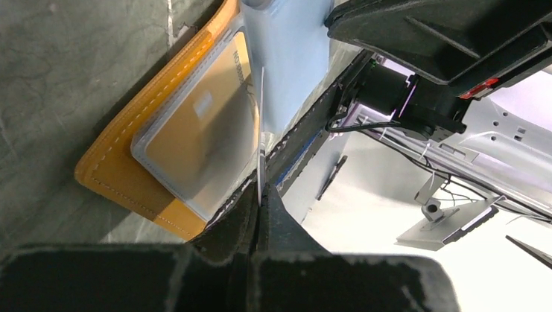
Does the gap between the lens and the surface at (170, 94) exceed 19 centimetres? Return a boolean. false
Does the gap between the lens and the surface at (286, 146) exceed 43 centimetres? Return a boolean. false
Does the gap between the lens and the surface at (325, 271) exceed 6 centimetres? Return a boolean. false
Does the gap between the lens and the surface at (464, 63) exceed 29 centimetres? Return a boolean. false
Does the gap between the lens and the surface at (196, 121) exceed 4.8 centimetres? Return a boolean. true
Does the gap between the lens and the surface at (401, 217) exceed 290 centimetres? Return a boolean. false
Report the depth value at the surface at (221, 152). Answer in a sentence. That's 14.7 centimetres.
